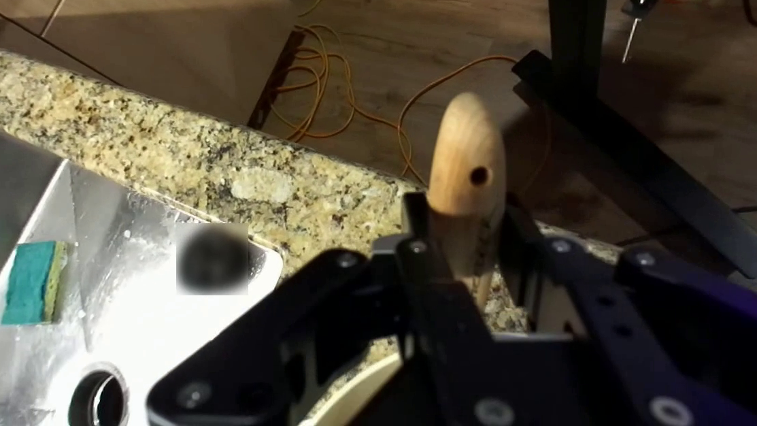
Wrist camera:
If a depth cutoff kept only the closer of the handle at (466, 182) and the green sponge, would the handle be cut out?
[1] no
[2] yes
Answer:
[1] no
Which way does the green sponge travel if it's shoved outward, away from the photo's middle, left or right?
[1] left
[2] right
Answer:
[1] left
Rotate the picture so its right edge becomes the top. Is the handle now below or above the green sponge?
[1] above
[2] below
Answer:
[1] above
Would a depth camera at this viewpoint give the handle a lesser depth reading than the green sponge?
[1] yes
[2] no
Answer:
[1] yes
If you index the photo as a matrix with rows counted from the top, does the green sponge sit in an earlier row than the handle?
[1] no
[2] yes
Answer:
[1] no
